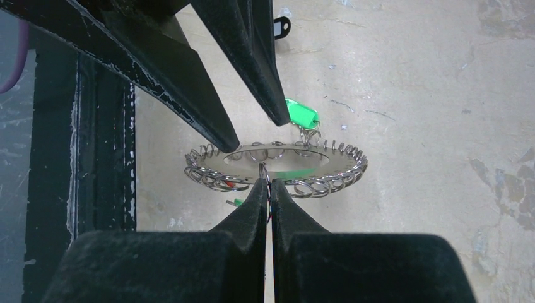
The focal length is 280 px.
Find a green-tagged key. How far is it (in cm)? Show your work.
Position in the image: (303, 115)
Edge pixels: (295, 124), (304, 105)
Span in the image = √((304 − 295)² + (124 − 105)²) = 21 px
Physical span ≈ 2.1 cm
Distance from the camera = focal length × physical span / span in the image = 280 × 2.1 / 21 = 28.0 cm
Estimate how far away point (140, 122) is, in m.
0.303
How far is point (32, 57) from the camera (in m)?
0.307
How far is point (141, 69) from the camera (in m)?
0.101
